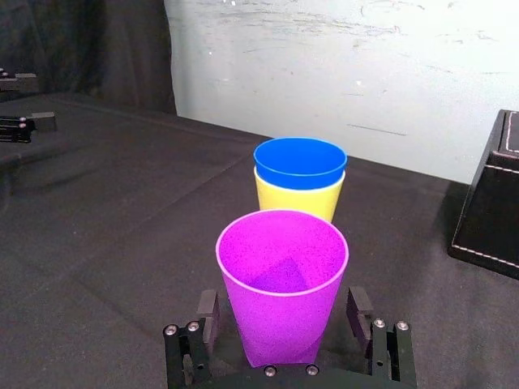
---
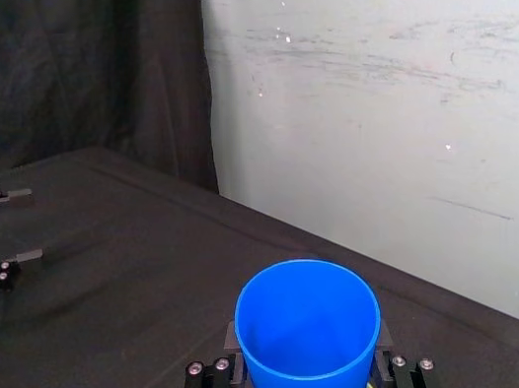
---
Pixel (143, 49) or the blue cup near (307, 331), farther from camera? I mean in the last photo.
pixel (143, 49)
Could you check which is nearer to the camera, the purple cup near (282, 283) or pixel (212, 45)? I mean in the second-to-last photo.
the purple cup near (282, 283)
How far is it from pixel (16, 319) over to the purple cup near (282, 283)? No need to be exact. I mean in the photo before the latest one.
around 182 mm
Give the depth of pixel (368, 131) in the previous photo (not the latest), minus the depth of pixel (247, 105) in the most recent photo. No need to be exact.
-189 mm
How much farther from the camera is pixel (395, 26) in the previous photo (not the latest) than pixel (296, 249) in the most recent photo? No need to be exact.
114 mm
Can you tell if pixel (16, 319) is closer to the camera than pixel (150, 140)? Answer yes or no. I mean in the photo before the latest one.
yes
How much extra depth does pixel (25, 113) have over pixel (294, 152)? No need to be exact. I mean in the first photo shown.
around 357 mm
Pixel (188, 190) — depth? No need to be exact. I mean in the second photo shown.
around 608 mm
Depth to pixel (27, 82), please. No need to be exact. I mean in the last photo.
around 695 mm
